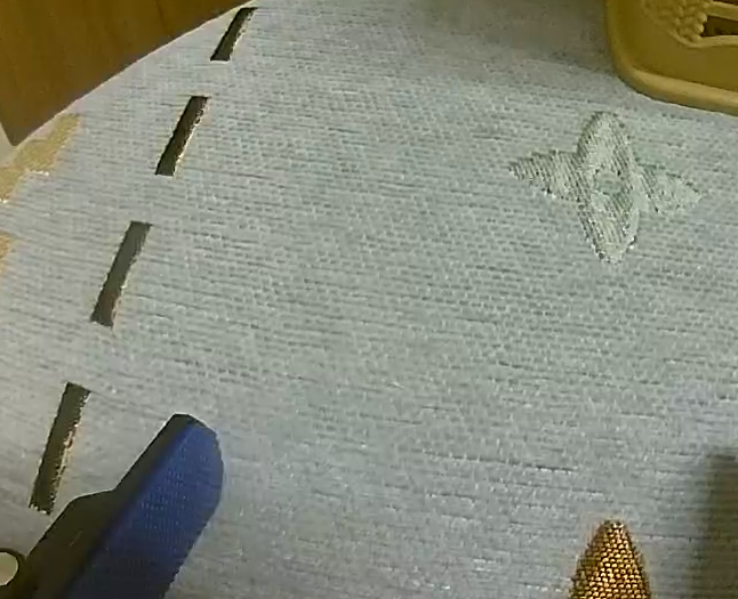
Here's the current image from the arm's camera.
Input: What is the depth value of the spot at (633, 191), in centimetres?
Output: 15.3 cm
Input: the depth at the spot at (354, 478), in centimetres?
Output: 12.3 cm
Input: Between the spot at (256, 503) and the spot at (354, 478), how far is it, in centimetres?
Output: 1.8 cm
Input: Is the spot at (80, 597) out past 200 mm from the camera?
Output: No
